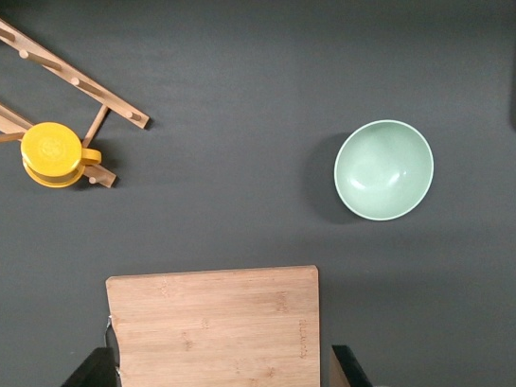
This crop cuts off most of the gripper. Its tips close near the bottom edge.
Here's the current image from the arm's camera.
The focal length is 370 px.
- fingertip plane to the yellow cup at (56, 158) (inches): 11.4
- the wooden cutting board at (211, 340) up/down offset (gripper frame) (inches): down: 5.9
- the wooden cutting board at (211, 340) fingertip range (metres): 0.442
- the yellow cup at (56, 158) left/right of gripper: left
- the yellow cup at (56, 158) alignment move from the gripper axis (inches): left: 8.7, then up: 4.9
